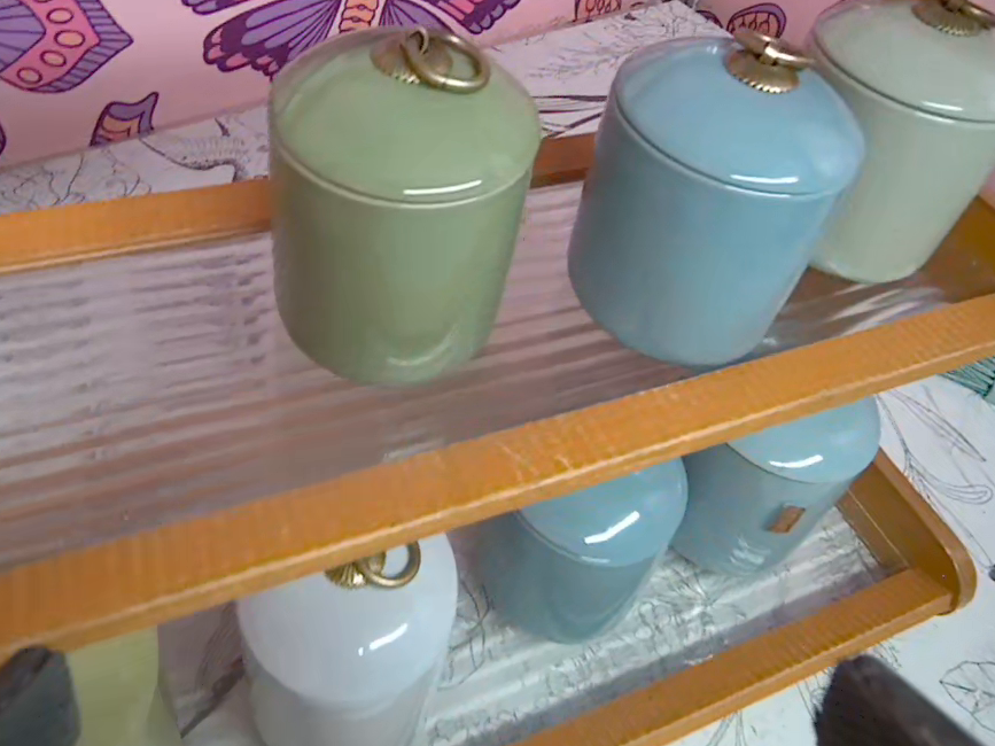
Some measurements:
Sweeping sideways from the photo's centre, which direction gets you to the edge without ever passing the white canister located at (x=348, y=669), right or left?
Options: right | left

right

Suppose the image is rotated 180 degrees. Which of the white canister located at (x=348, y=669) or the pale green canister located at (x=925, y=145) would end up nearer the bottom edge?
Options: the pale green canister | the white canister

the pale green canister

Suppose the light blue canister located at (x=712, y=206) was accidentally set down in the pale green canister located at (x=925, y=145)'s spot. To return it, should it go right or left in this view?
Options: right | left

left

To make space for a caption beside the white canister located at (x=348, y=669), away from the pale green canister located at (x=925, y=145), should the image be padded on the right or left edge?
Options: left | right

left

